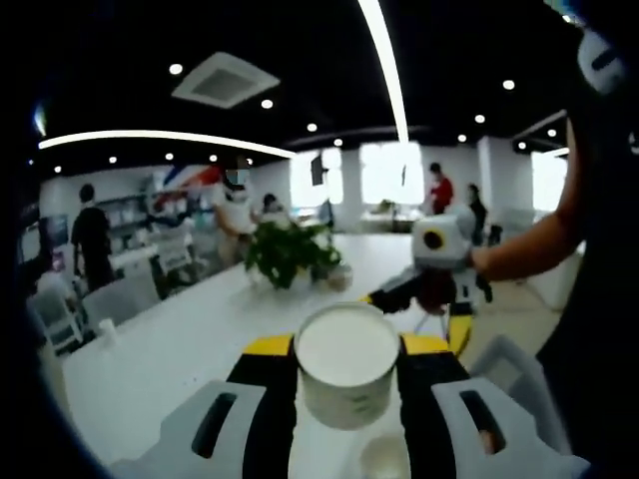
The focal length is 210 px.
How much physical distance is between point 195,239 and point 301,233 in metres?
2.56

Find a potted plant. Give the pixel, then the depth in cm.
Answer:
(290, 255), 75.9 cm

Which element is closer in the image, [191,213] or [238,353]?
[238,353]

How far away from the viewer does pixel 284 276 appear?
0.80 metres

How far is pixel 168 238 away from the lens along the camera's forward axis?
219.4 cm

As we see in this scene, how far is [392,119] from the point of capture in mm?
4044

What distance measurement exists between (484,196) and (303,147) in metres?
5.06

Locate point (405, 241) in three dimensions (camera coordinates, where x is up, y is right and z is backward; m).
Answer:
(0.027, 0.530, -1.710)

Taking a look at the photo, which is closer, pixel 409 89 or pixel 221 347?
pixel 221 347

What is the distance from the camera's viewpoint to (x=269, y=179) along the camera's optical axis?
20.584 feet

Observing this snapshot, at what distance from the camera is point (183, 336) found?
531 mm

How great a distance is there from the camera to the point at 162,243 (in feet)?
6.89

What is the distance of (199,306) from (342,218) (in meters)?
5.24

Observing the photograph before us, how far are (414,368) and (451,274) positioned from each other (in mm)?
204

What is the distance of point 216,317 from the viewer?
0.68 metres

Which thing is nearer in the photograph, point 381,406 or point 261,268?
point 381,406

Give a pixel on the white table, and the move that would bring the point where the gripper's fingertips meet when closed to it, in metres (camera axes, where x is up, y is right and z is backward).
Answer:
(180,349), offset (-0.279, -0.507, -0.340)

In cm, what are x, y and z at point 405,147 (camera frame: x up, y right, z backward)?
(252.2, 164.6, -489.3)

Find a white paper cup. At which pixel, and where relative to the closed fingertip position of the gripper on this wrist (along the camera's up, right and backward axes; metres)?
(347,372), offset (-0.006, 0.005, 0.042)

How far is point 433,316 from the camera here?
0.63m
